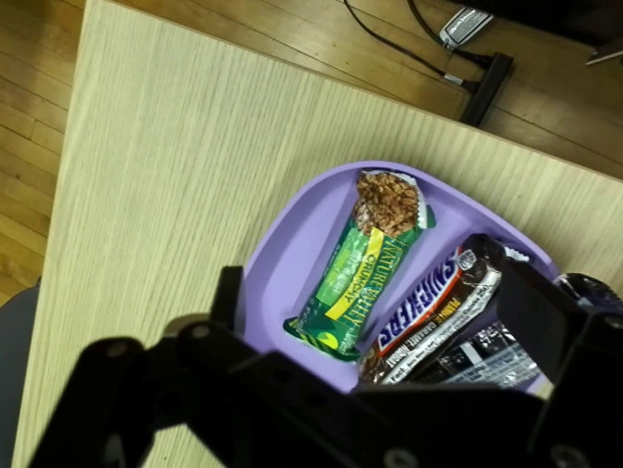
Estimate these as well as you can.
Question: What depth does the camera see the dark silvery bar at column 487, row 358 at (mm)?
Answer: 278 millimeters

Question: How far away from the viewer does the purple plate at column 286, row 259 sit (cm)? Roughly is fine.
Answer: 33 centimeters

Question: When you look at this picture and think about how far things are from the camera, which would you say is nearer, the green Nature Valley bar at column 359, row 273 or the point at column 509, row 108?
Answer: the green Nature Valley bar at column 359, row 273

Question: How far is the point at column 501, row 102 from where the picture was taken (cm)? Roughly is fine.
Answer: 92 centimeters

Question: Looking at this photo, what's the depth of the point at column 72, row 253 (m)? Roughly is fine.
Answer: 0.36 meters

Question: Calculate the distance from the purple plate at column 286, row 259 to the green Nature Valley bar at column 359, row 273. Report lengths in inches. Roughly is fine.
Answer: 2 inches

